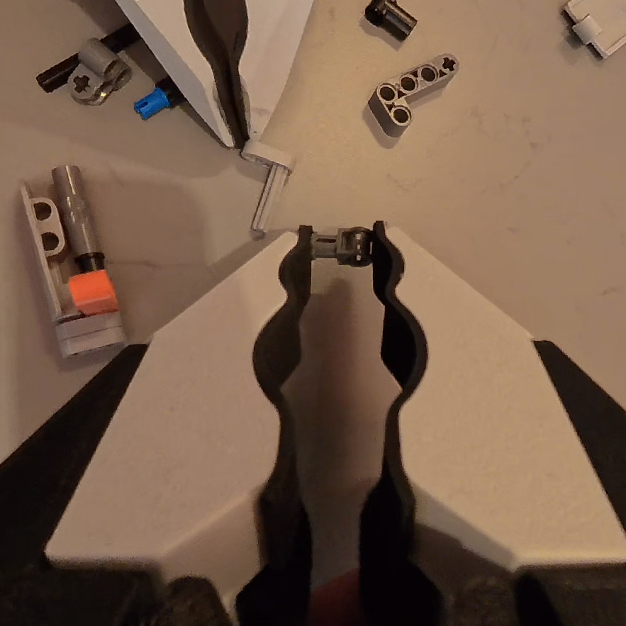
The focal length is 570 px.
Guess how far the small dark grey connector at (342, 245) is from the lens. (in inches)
The depth is 5.5 inches.
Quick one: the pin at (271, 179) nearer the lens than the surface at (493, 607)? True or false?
False.
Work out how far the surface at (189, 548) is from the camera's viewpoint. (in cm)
6.6 centimetres, roughly.
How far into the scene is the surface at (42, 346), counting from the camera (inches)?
It's 5.8 inches away.
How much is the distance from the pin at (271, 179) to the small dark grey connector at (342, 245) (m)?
About 0.036 metres.
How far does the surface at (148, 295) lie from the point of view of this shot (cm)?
About 15.5 centimetres from the camera.
